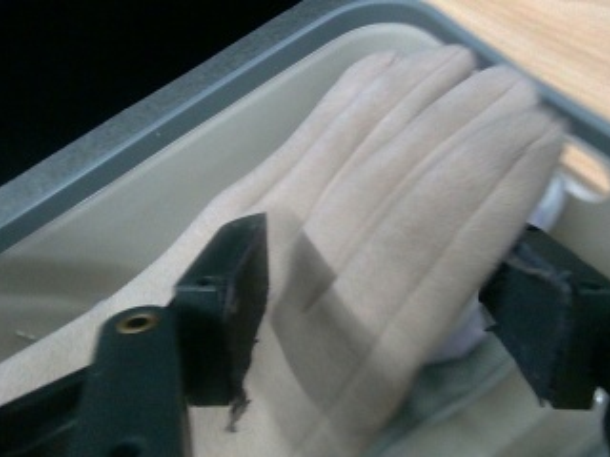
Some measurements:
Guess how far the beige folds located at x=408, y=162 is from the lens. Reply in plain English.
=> Looks like 91 mm.
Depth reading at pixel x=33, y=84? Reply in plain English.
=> Estimated at 1015 mm.
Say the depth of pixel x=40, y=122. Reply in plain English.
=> Its depth is about 1085 mm.
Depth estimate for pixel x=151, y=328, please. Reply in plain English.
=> Looks like 68 mm.
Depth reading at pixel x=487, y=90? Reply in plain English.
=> 96 mm or so.
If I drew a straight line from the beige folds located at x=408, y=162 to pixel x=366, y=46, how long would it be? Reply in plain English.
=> It's about 136 mm.
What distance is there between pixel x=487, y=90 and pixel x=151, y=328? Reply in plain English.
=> 89 mm
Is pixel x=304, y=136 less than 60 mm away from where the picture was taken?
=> nope
